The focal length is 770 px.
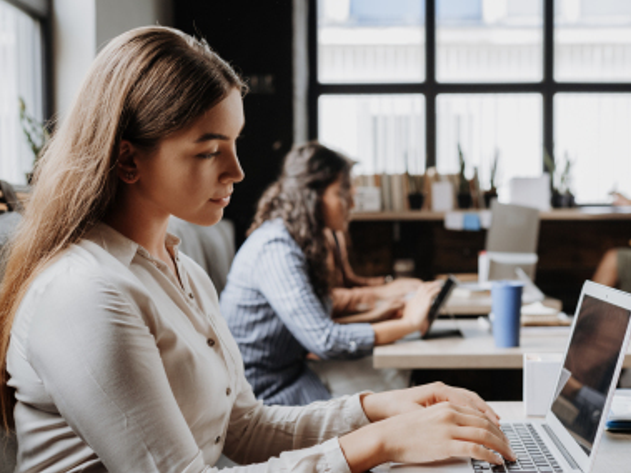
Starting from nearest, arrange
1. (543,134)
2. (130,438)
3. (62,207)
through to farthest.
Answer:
(130,438)
(62,207)
(543,134)

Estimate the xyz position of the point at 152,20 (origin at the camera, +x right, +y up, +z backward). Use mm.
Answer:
(-891, 1182, -4348)

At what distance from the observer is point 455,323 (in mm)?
2375

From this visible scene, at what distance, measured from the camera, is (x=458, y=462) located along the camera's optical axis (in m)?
0.96

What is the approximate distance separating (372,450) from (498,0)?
4.85 m

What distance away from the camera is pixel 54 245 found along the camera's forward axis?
1.05 m

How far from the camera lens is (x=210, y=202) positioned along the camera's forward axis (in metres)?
1.12

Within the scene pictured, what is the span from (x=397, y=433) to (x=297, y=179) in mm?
1697

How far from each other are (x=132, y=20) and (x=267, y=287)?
2357mm

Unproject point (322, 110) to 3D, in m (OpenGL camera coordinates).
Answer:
(0.05, 0.86, -5.31)

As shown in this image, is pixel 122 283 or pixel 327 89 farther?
pixel 327 89

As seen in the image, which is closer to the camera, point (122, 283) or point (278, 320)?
point (122, 283)

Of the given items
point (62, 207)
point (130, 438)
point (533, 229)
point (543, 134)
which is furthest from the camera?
point (543, 134)

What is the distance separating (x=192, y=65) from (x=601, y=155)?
4.64 meters

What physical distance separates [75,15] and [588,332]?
317 cm

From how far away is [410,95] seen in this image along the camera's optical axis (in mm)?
5269

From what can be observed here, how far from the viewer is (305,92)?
5.20 m

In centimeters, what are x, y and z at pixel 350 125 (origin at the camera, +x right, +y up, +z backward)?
(24, 76, -532)

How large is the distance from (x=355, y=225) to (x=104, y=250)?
3564 mm

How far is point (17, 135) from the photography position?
329 centimetres

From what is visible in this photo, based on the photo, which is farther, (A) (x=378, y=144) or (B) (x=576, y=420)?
(A) (x=378, y=144)

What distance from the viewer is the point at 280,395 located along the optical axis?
88.6 inches

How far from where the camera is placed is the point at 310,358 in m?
2.67
